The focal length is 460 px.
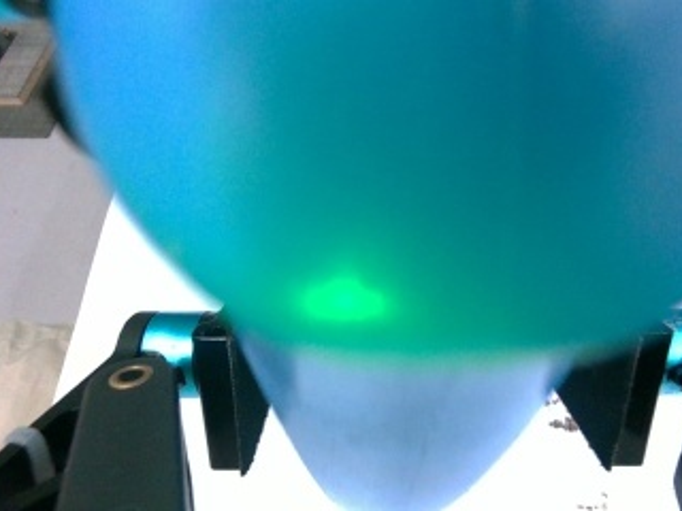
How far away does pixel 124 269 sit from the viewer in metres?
0.259

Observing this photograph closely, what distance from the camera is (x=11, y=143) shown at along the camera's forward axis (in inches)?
50.70

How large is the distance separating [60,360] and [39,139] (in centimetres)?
119.5

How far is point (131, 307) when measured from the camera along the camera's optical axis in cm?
24.5

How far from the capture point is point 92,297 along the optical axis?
251mm

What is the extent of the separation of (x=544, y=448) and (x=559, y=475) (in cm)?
1.2

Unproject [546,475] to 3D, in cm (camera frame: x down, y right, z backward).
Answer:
(9.5, 8.8, -19.3)

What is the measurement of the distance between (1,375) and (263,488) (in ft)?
0.839

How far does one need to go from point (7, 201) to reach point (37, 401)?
1.081 m

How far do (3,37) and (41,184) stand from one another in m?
0.479

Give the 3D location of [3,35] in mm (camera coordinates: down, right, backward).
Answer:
(-618, -945, -1326)

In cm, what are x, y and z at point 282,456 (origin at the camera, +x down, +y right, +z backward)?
(8.8, -2.5, -20.3)

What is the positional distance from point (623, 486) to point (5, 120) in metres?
1.571

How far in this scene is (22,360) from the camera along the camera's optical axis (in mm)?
347

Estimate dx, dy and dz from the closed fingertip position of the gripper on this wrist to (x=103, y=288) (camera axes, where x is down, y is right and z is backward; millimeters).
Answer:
(9, -141, -141)

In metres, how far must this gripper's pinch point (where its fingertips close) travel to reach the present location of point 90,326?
0.193

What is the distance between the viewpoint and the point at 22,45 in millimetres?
1298

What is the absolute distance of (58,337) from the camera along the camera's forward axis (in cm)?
36.7

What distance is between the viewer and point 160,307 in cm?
24.5

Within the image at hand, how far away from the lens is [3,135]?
1.311 metres
